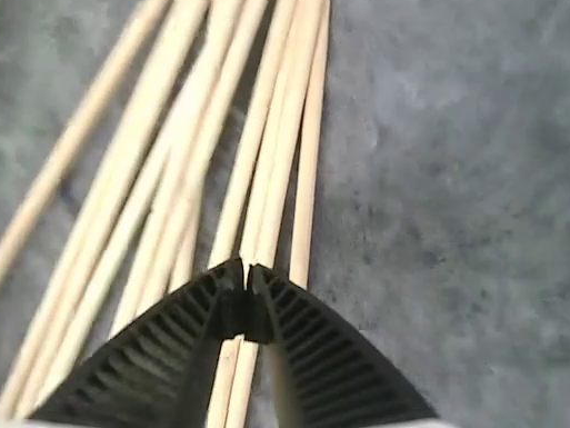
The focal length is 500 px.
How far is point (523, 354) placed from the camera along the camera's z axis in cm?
15.6

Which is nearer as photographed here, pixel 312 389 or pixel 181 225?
pixel 312 389

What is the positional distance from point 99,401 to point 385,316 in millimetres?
99

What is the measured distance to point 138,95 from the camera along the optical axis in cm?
16.7

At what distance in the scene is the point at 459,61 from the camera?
0.159 meters

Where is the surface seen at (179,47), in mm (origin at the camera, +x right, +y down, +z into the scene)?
(-35, -56, 166)

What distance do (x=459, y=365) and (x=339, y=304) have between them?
0.134ft

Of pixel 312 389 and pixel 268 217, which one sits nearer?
pixel 312 389

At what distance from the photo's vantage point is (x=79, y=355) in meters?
0.170

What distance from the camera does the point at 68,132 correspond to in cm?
16.9

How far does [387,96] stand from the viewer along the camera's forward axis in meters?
0.161

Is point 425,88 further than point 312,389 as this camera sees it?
Yes

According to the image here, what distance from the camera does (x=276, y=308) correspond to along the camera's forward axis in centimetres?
11.2

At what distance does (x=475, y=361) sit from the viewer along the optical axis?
15.8 cm

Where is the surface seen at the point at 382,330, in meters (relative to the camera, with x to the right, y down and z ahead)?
(0.031, 0.037, 0.161)

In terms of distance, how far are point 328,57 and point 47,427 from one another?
0.130 metres

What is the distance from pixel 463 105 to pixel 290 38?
5.9 centimetres

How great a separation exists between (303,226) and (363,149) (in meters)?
0.032

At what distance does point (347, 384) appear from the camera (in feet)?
0.297

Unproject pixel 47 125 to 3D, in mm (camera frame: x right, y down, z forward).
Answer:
(-82, -31, 172)

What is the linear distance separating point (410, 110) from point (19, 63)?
136 millimetres
